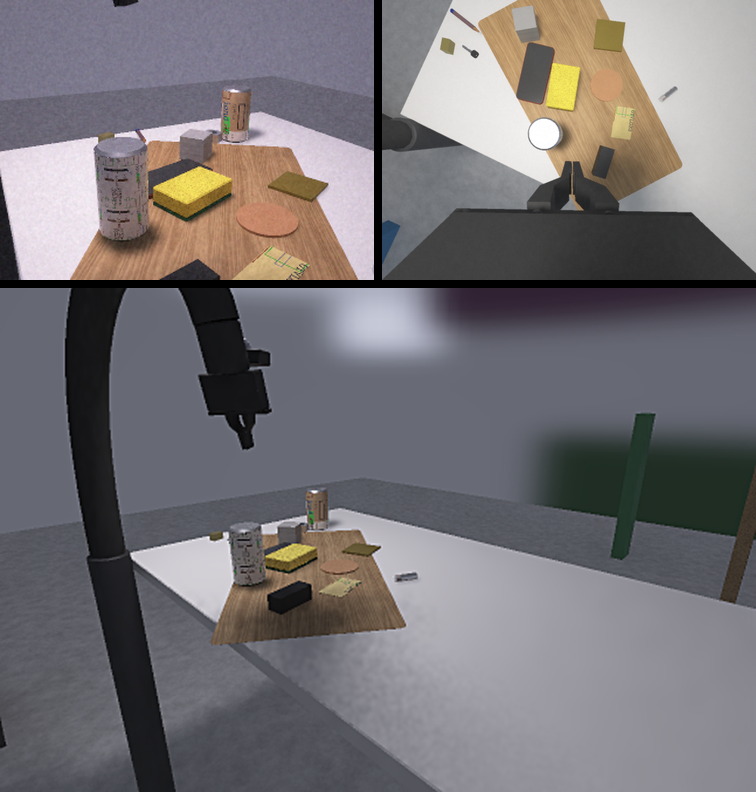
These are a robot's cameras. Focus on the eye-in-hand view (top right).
In your own frame, how far and which ways do you need to move to touch the sponge at pixel [562, 86]? Reply in plain English.

Estimate: 2.3 centimetres to the left, 9.3 centimetres up and 27.9 centimetres forward.

Give the up/down error between the gripper's forward axis and the coaster at pixel [606, 84], measured in the wrist camera view. Answer in a sentence.

Nudge it 10.2 centimetres up.

From the wrist camera, does the cube at pixel [526, 24] show up left or right of the gripper? Tell me briefly.

Left, as far as I can tell.

